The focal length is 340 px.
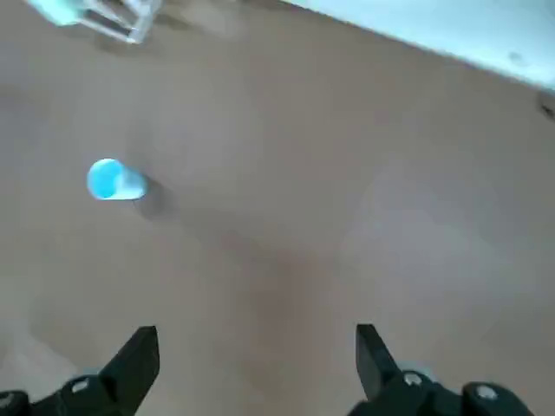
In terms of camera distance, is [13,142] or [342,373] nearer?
[342,373]

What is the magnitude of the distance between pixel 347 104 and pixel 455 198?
0.25 m

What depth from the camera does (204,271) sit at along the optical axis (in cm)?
65.1

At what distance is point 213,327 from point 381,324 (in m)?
0.31

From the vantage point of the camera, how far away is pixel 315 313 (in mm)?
595

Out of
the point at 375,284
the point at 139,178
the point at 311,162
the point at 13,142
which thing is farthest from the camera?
the point at 13,142

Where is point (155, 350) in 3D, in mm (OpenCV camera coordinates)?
(-52, 60, 141)

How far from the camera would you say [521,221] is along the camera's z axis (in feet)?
1.74

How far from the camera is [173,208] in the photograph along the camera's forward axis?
67.8cm

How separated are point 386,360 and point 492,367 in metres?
0.55

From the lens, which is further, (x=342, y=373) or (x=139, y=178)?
(x=139, y=178)

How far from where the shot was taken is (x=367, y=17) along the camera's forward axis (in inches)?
24.31

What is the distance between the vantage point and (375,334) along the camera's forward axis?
12.5 centimetres

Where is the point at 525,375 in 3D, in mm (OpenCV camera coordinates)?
(379, 255, 512)

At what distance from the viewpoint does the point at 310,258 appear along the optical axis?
0.60 meters

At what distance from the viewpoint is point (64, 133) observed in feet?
2.48

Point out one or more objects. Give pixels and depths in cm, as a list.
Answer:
- cup (113, 182): 64.2 cm

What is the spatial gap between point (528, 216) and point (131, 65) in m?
0.81
